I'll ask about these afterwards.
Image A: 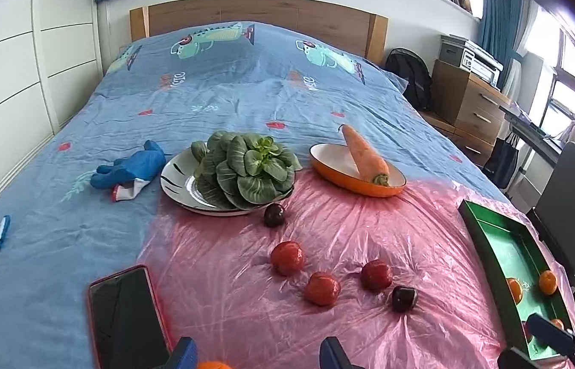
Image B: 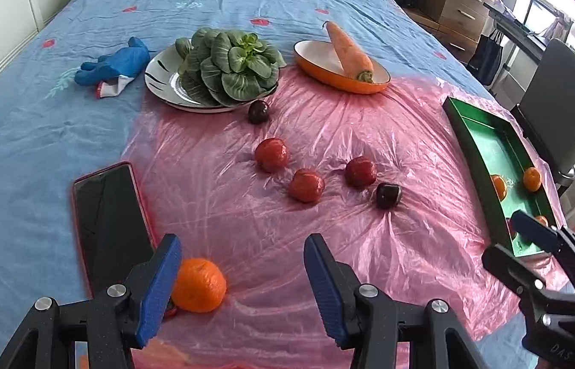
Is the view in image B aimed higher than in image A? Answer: No
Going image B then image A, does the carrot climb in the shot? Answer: No
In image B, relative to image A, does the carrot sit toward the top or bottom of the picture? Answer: Top
